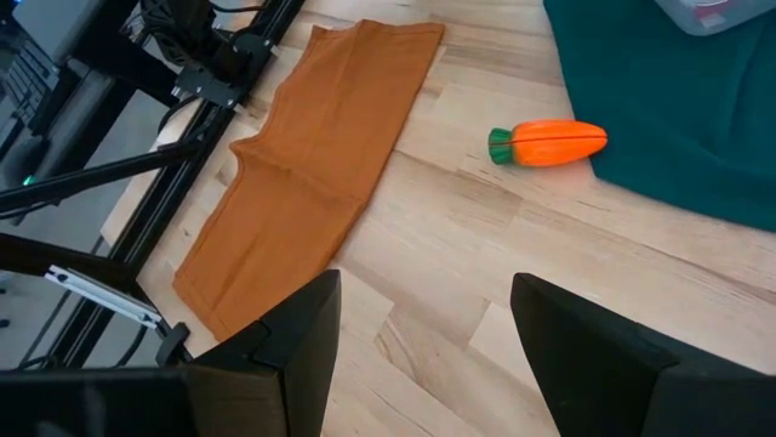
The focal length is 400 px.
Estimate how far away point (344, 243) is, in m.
0.426
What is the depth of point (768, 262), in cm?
25.2
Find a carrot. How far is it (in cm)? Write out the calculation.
Location: (552, 141)
Opposite edges: (488, 143), (606, 143)
Size in the image = 606 - 488 = 118 px
Physical size ≈ 9.2 cm
Distance from the camera = focal length × physical size / size in the image = 400 × 9.2 / 118 = 31.2 cm
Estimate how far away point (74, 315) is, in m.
0.628
